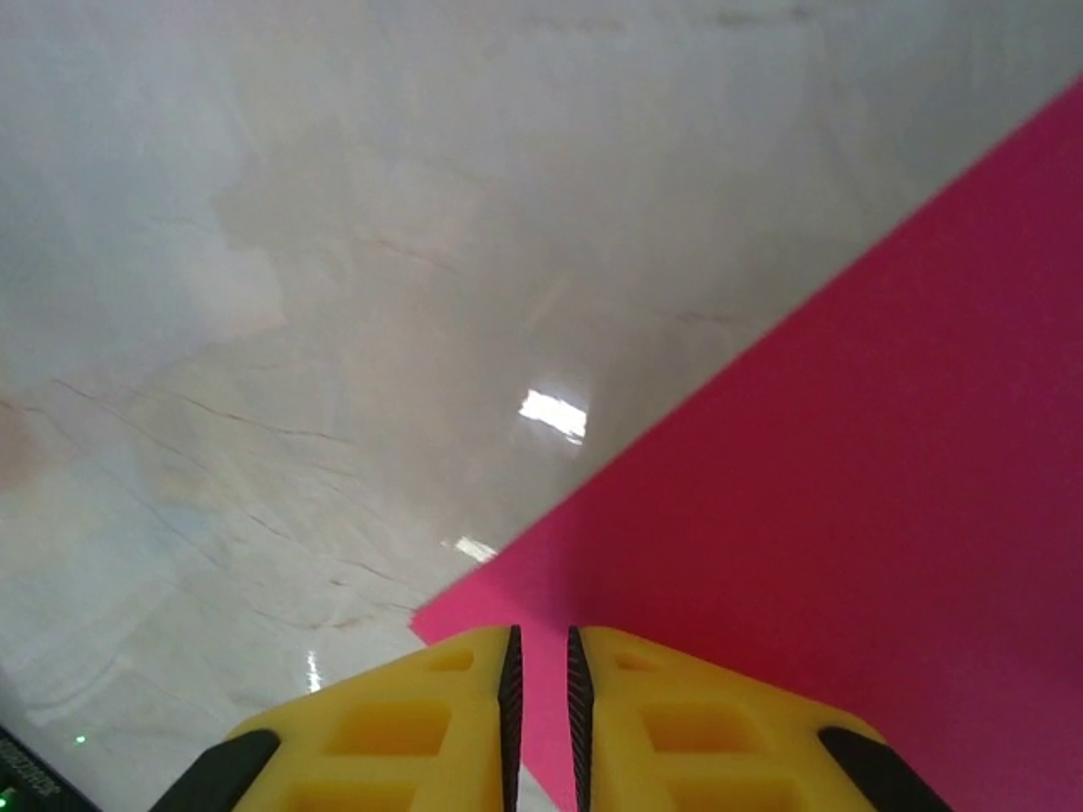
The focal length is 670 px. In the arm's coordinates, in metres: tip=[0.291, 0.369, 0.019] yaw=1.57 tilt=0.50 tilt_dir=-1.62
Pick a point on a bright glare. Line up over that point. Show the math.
Bright glare: at (554, 410)
Where the gripper would land: (568, 624)
Gap right in the picture ≈ -0.001 m
Gap up in the picture ≈ 0.035 m
Picture right, in the arm's axes = (cos(yaw), sin(yaw)) = (cos(1.57), sin(1.57)) = (0.001, 1.000)
Picture up, in the arm's axes = (-sin(yaw), cos(yaw)) = (-1.000, 0.001)
Move = gap right × picture right + gap up × picture up = -0.001 × (0.001, 1.000) + 0.035 × (-1.000, 0.001) = (-0.035, -0.001) m
Goal = tip + move = (0.291, 0.369) + (-0.035, -0.001) = (0.256, 0.368) m
Distance to move = √((-0.035)² + (-0.001)²) = 0.035 m
Lined up before moving (within 0.02 m)? 0.035 ≥ 0.02, so no
